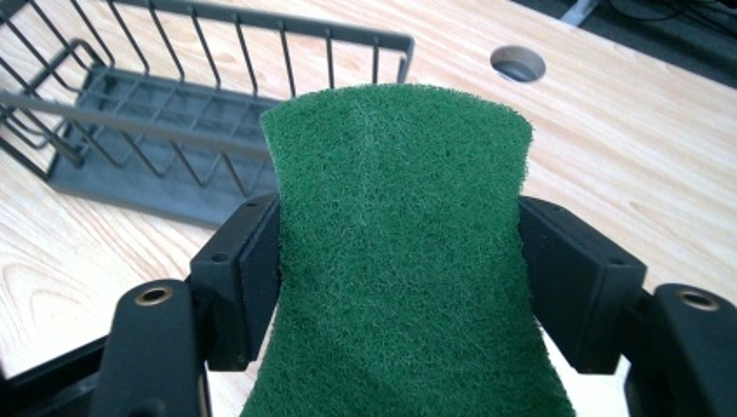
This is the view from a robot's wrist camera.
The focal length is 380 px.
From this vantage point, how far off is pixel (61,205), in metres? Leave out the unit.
0.261
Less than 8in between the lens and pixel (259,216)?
yes
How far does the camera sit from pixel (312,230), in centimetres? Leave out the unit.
8.8
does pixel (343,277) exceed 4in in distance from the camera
no
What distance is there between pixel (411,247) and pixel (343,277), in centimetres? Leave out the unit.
1.6
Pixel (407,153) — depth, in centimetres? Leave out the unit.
9.1
